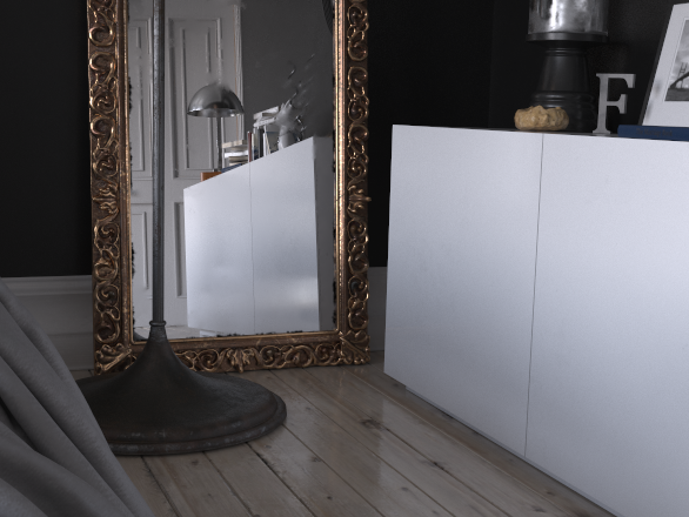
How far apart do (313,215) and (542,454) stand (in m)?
1.46

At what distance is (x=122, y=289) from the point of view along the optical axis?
3.51m

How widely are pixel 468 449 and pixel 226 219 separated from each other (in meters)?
1.26

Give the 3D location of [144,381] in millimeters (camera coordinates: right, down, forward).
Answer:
(-575, 354, 3028)

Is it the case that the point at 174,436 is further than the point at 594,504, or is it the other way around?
the point at 174,436

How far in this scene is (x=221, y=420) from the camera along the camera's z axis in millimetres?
2911

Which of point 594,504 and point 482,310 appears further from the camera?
point 482,310

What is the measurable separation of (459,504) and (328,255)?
1486 mm

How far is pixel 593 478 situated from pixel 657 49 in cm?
136

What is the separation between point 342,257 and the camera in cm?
379

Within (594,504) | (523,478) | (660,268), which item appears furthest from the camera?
(523,478)

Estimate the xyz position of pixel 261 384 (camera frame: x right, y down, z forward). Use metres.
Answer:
(-0.28, 0.43, 3.53)

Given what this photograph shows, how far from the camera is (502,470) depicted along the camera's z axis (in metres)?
2.72

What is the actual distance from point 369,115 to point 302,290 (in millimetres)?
733

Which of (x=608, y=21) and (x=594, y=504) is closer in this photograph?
(x=594, y=504)

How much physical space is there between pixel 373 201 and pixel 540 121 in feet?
3.63

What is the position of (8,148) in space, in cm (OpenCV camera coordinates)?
(-111, -36, 352)

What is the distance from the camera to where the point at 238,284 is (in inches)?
145

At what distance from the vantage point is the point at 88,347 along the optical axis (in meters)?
3.67

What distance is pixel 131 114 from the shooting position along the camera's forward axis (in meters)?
3.51

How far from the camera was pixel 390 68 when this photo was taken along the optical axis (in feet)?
13.0

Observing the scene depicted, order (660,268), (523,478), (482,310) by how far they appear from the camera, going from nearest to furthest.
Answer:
(660,268) < (523,478) < (482,310)

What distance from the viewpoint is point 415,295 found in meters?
3.30
